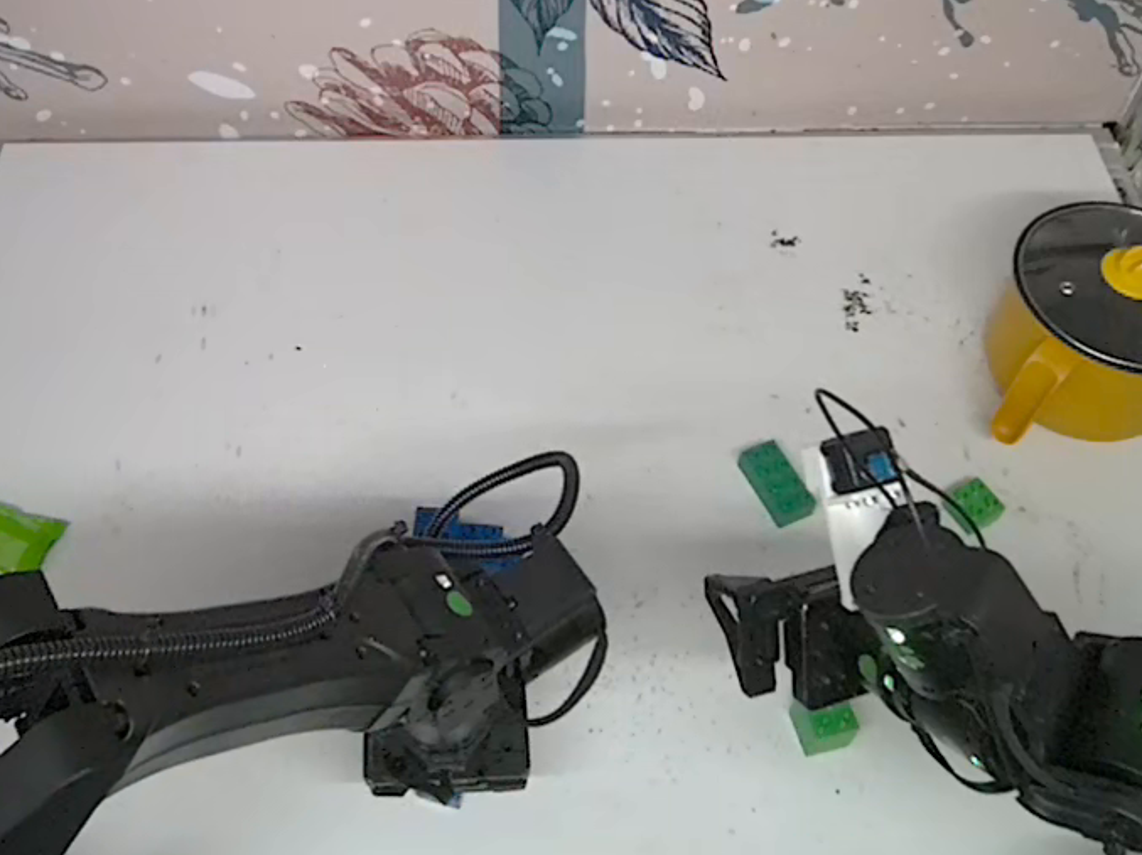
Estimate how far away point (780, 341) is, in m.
1.087
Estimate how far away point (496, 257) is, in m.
1.158
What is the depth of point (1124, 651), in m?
0.570
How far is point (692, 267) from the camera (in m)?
1.156
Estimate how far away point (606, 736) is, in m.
0.863
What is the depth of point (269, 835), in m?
0.824
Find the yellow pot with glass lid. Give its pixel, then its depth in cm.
(1110, 316), 95.8 cm
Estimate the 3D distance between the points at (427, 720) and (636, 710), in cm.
31.3
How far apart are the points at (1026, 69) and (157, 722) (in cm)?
104.8
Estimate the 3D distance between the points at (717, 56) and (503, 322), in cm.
35.5
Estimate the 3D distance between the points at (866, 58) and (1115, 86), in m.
0.256
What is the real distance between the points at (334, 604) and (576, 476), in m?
0.223
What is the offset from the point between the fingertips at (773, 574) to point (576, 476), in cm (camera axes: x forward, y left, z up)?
-0.9, 12.4, 6.3
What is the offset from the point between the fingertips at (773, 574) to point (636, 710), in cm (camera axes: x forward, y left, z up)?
10.8, 7.2, -12.6
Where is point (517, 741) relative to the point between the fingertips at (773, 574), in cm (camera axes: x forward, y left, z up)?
-1.0, 16.0, -10.0
